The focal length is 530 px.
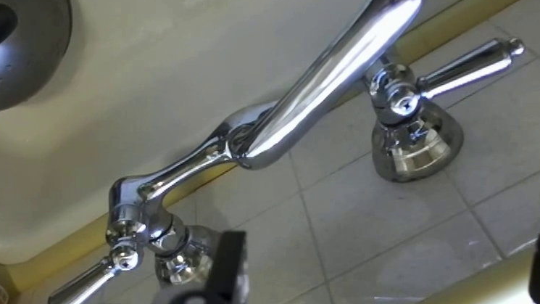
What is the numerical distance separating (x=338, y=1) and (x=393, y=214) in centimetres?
25.0

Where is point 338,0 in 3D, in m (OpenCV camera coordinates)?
(0.067, -0.148, 0.533)

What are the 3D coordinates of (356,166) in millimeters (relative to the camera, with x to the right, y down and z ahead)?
(72, 12, 435)

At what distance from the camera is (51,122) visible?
57.1 centimetres

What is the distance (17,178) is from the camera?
0.58 metres

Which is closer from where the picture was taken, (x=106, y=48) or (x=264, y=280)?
(x=264, y=280)

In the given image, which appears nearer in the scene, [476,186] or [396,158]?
[476,186]

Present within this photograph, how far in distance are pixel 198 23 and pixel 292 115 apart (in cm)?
25.5

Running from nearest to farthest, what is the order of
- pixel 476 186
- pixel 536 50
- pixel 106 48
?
1. pixel 476 186
2. pixel 536 50
3. pixel 106 48

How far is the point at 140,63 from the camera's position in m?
0.55

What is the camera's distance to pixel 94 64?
547mm

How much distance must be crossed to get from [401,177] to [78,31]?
1.119 feet

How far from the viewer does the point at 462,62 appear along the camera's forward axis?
1.117 feet

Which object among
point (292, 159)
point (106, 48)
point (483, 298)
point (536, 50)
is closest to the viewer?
point (483, 298)

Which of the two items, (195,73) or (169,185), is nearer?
(169,185)

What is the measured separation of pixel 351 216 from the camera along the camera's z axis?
0.40 meters

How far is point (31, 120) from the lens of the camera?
0.57 m

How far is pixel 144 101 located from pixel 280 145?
0.28m

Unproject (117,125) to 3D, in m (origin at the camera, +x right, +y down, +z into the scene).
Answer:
(-0.162, -0.028, 0.574)

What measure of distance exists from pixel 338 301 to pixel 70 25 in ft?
1.19

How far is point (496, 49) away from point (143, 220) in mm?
257

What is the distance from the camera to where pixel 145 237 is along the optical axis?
1.218 feet

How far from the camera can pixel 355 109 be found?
495 millimetres
